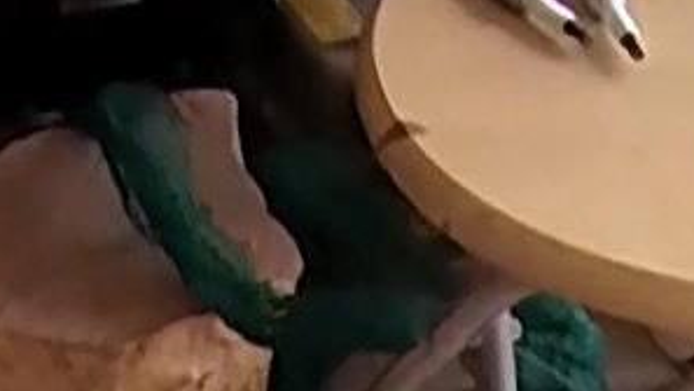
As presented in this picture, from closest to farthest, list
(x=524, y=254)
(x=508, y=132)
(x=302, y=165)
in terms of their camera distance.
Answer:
(x=524, y=254), (x=508, y=132), (x=302, y=165)

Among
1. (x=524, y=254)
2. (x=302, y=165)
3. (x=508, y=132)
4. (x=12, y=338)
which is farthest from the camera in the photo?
(x=302, y=165)

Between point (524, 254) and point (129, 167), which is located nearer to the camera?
point (524, 254)

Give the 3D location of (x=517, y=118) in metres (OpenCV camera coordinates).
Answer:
(0.061, -0.028, 0.522)

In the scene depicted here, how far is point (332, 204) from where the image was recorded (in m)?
0.938

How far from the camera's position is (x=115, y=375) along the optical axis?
817 mm

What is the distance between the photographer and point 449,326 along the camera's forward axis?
0.647 metres

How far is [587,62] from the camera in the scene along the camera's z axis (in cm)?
54.8

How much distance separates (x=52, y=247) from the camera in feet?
2.814

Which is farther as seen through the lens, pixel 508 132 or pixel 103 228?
pixel 103 228

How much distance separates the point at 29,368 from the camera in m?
0.813

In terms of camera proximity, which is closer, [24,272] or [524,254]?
[524,254]

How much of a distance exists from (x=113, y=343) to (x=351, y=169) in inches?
8.04

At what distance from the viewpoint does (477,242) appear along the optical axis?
0.477 m

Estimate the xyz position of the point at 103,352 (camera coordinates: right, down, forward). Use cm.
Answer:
(-13.2, 8.5, 80.4)

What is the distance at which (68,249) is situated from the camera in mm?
851

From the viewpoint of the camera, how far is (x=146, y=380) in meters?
0.828

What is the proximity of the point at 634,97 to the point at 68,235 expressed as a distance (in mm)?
425

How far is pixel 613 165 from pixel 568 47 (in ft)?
0.218

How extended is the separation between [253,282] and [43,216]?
0.148 m

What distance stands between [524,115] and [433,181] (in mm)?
53

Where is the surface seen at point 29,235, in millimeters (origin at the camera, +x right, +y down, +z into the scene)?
(-184, 23, 858)

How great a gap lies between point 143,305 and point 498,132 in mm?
352
